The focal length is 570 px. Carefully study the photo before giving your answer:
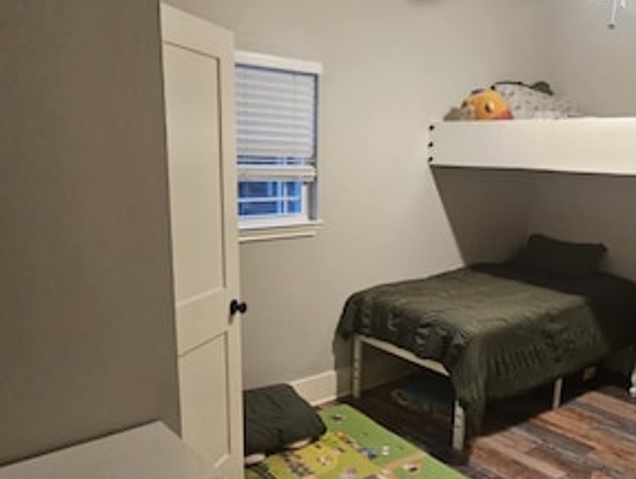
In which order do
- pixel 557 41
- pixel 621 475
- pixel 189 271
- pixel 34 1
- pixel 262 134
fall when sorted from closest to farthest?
pixel 34 1 < pixel 189 271 < pixel 621 475 < pixel 262 134 < pixel 557 41

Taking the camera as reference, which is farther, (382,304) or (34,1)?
(382,304)

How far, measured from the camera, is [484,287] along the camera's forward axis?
370 centimetres

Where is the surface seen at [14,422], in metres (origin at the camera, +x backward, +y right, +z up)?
(-1.48, -0.76, -0.47)

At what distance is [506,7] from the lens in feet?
13.5

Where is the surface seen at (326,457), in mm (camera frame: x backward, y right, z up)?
(-2834, 58, -1137)

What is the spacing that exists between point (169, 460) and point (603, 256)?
12.0 ft

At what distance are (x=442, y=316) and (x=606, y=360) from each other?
66.0 inches

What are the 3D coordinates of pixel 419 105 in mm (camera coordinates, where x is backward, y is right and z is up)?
(-3809, 699, 863)

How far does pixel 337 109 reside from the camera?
135 inches

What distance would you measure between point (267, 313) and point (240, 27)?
1.52m

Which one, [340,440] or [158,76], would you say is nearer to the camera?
[158,76]

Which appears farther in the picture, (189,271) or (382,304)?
(382,304)

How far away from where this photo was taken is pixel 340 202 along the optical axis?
353cm

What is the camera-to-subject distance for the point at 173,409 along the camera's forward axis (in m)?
1.73

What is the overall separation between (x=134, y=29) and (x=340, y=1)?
2075 millimetres

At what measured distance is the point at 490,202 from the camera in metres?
4.35

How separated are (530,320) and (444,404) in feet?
2.51

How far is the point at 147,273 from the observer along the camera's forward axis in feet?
5.35

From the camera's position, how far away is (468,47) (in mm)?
3971

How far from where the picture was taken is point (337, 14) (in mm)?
3350

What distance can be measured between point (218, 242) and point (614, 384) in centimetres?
299

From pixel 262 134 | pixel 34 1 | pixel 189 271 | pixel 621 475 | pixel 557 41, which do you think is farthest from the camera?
pixel 557 41
